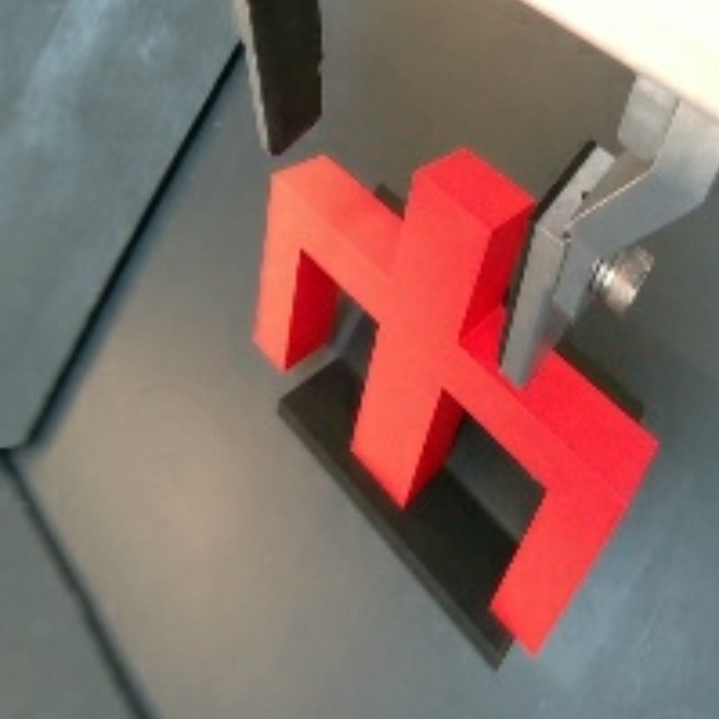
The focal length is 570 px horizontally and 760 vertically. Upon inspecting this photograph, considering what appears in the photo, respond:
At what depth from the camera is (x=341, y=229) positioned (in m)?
0.210

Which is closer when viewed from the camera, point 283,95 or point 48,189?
point 283,95

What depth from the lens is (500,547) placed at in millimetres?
230

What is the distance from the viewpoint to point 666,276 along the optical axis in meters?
0.231

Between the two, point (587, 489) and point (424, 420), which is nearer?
point (587, 489)

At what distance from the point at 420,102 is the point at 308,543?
0.174m

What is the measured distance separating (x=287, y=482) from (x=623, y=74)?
0.700ft

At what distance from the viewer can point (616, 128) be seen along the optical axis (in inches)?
9.70

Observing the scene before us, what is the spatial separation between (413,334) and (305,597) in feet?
0.416

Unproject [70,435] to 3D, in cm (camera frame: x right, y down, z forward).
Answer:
(-17.5, 3.4, 34.2)

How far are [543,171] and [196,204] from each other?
7.65 inches

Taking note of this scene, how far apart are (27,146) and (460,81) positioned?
0.784 feet

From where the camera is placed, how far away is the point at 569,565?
181mm

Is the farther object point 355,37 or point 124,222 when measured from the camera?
point 124,222

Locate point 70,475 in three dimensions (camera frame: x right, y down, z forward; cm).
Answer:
(-17.2, 5.2, 33.7)

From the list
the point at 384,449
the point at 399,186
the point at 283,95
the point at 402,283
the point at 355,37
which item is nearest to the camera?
the point at 283,95

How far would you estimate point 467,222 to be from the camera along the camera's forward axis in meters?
0.169

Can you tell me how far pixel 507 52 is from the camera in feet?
0.888

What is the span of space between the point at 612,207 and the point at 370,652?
8.01 inches

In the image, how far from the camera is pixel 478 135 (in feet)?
0.887

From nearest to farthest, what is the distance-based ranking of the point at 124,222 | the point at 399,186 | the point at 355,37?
the point at 399,186 < the point at 355,37 < the point at 124,222

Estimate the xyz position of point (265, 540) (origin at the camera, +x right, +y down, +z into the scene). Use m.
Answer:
(-0.047, 0.068, 0.283)

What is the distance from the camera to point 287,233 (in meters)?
0.228
